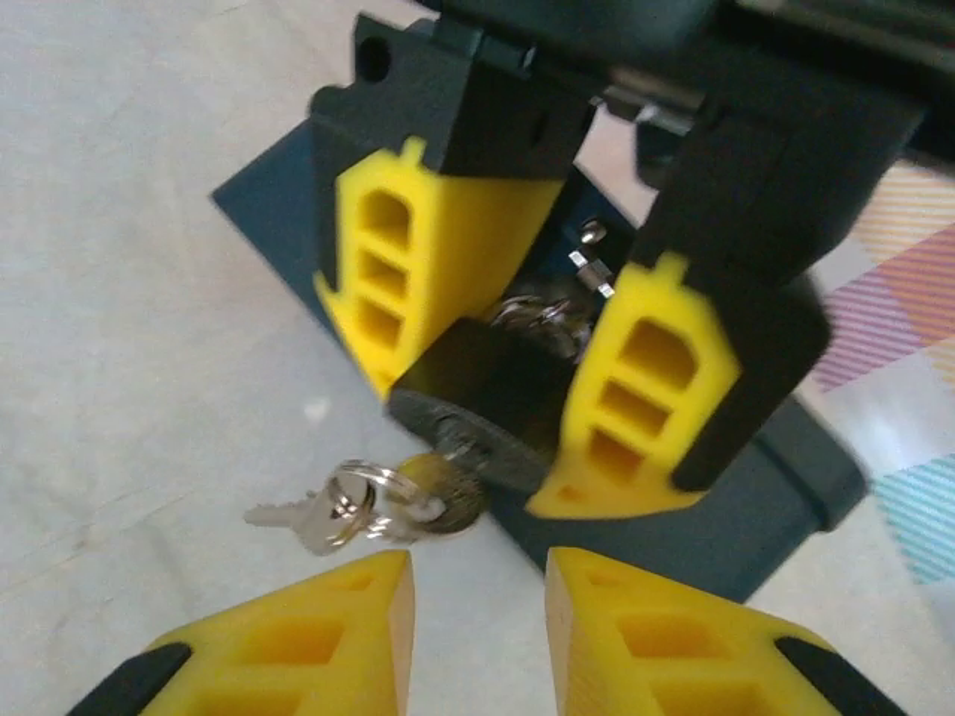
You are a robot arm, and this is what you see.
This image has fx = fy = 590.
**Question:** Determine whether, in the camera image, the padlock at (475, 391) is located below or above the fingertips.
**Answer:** above

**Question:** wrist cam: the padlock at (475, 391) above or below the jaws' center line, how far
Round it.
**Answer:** up 0.02 m

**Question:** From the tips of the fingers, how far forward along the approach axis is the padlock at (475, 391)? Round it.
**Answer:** about 0.02 m

